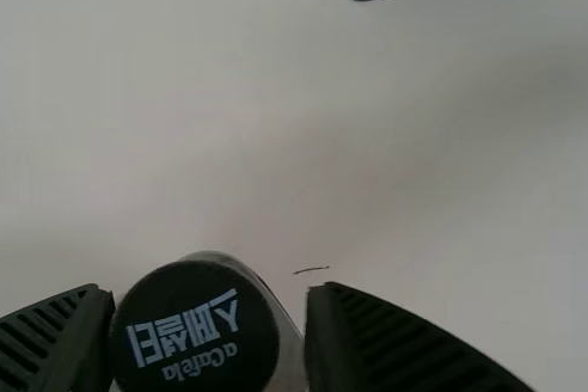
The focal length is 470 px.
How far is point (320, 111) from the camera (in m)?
0.322
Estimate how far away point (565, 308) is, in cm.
29.0
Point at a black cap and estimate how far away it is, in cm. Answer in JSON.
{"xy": [196, 338], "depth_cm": 10.5}
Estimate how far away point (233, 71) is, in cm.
32.7
